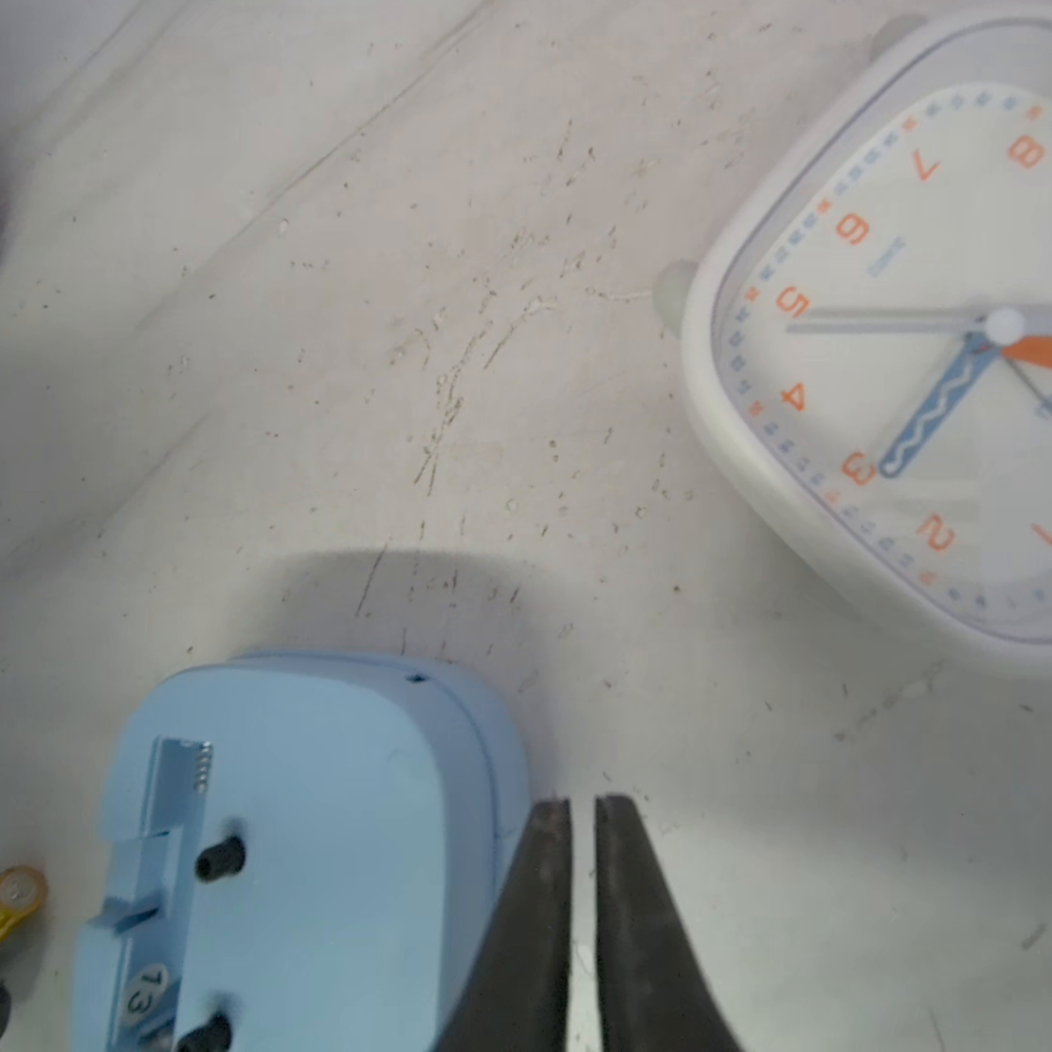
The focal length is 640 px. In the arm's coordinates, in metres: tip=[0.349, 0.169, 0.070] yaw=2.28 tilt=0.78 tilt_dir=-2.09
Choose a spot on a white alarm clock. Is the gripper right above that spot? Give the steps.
White alarm clock: pixel (1045, 327)
Where the gripper would land: (653, 771)
Gap right in the image ≈ 0.076 m
Gap up in the image ≈ 0.075 m
Image right, in the arm's axes = (cos(yaw), sin(yaw)) = (cos(2.28), sin(2.28)) = (-0.651, 0.759)
Image up, in the arm's axes = (-sin(yaw), cos(yaw)) = (-0.759, -0.651)
Move = gap right · image right + gap up · image up = 0.076 · (-0.651, 0.759) + 0.075 · (-0.759, -0.651) = (-0.106, 0.009) m
Goal = tip + move = (0.349, 0.169) + (-0.106, 0.009) = (0.243, 0.178) m
Distance to move = √((-0.106)² + 0.009²) = 0.106 m
Lined up (within 0.02 m)? 0.106 ≥ 0.02, so no
